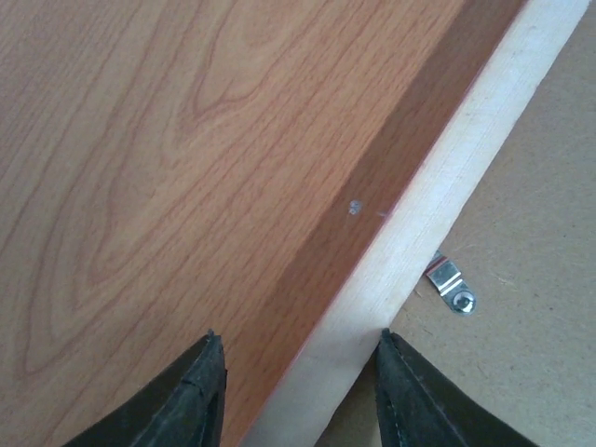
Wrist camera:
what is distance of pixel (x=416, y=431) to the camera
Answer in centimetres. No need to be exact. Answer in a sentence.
It's roughly 7 cm from the lens.
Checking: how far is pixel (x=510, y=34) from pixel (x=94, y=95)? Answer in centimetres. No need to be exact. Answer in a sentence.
The distance is about 14 cm.
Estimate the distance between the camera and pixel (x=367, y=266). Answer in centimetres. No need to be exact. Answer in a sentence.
It's 10 cm away.
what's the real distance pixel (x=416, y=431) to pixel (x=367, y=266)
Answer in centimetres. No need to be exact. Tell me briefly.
About 4 cm apart.
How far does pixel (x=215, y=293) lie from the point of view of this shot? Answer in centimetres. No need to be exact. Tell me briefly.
11 cm.
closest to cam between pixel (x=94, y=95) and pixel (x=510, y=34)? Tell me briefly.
pixel (x=510, y=34)
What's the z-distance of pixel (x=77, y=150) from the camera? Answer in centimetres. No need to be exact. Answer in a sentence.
Pixel (x=77, y=150) sits about 13 cm away.
